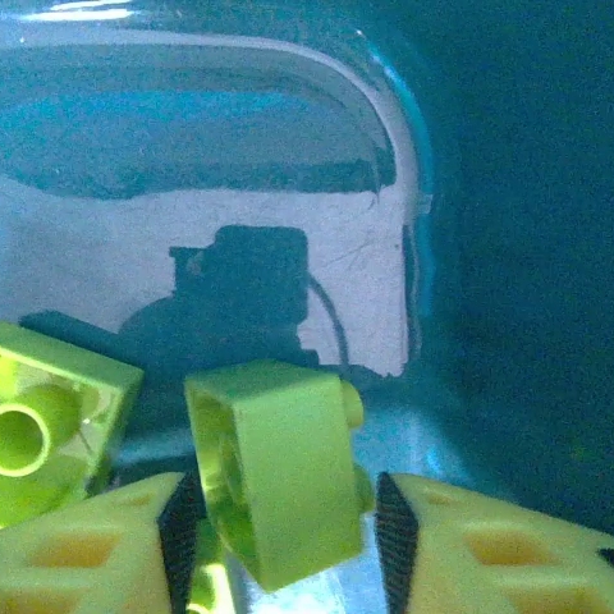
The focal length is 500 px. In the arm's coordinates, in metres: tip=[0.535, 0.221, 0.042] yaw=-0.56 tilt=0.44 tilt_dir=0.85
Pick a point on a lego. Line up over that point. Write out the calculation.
Lego: at (23, 416)
Spot straight below the gripper: (286, 498)
Offset right in the picture ≈ -0.050 m
Offset up in the picture ≈ 0.015 m
Picture right, in the arm's axes = (cos(yaw), sin(yaw)) = (cos(-0.56), sin(-0.56)) = (0.847, -0.531)
Picture up, in the arm's axes = (-sin(yaw), cos(yaw)) = (0.531, 0.847)
Move = offset right × picture right + offset up × picture up = -0.050 × (0.847, -0.531) + 0.015 × (0.531, 0.847) = (-0.034, 0.039) m
New position = tip + move = (0.535, 0.221) + (-0.034, 0.039) = (0.501, 0.260) m
Distance to move = √((-0.034)² + 0.039²) = 0.052 m
Already lined up (within 0.02 m)? 0.052 ≥ 0.02, so no
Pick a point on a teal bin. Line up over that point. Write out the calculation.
Teal bin: at (412, 198)
Spot straight below the gripper: (286, 498)
Offset right in the picture ≈ 0.030 m
Offset up in the picture ≈ 0.059 m
Picture right, in the arm's axes = (cos(yaw), sin(yaw)) = (cos(-0.56), sin(-0.56)) = (0.847, -0.531)
Picture up, in the arm's axes = (-sin(yaw), cos(yaw)) = (0.531, 0.847)
Move = offset right × picture right + offset up × picture up = 0.030 × (0.847, -0.531) + 0.059 × (0.531, 0.847) = (0.057, 0.034) m
New position = tip + move = (0.535, 0.221) + (0.057, 0.034) = (0.592, 0.255) m
Distance to move = √(0.057² + 0.034²) = 0.066 m
Already lined up (within 0.02 m)? 0.066 ≥ 0.02, so no
